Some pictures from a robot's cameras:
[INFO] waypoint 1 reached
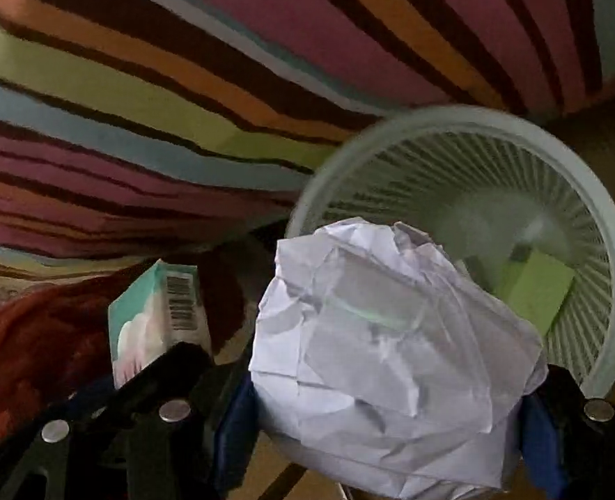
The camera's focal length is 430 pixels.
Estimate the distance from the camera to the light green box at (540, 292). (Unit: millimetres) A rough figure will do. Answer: 379 millimetres
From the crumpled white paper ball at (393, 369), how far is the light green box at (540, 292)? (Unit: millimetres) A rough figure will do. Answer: 367 millimetres
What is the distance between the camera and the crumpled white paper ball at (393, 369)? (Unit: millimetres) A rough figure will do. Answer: 81 millimetres
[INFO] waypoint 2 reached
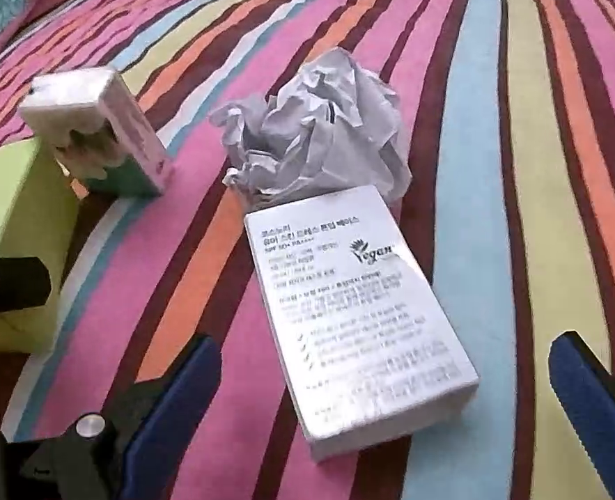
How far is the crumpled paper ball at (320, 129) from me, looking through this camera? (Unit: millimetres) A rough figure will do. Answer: 140 millimetres
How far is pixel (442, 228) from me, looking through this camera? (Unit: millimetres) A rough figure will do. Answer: 171 millimetres
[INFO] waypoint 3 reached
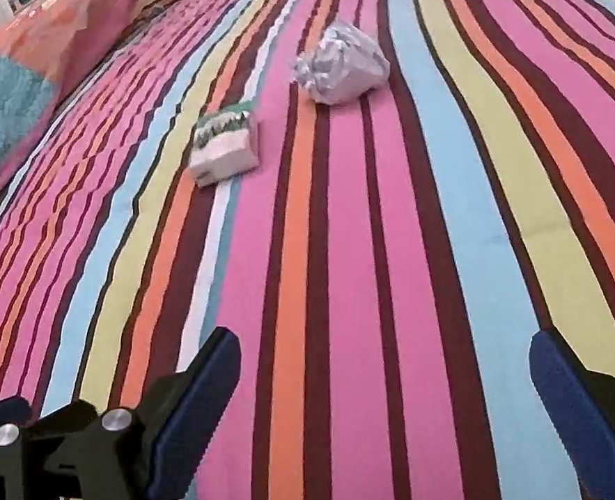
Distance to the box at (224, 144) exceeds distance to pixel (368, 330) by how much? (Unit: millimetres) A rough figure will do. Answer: 109 millimetres
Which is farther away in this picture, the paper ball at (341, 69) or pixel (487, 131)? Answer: the paper ball at (341, 69)
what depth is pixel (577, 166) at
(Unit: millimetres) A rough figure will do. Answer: 223 millimetres
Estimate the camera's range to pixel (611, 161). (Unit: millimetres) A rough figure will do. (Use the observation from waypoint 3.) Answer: 215 millimetres
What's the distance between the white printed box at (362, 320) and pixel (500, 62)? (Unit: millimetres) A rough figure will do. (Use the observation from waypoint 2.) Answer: 237 millimetres
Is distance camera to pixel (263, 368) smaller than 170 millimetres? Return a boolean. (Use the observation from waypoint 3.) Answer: false
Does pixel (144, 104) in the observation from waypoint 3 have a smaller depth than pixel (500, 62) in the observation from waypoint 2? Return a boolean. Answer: false
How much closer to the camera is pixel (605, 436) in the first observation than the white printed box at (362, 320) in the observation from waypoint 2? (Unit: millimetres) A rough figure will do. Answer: 55 millimetres
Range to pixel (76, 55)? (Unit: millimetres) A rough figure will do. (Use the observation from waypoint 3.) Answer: 650 millimetres
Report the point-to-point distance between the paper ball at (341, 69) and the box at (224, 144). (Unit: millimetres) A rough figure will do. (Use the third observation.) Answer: 107 millimetres
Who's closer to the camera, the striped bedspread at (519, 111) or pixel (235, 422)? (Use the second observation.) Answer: pixel (235, 422)
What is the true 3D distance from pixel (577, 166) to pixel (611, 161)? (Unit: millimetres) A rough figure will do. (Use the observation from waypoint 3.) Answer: 25 millimetres
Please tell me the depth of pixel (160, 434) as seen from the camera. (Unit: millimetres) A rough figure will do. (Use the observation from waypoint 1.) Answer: 75 millimetres
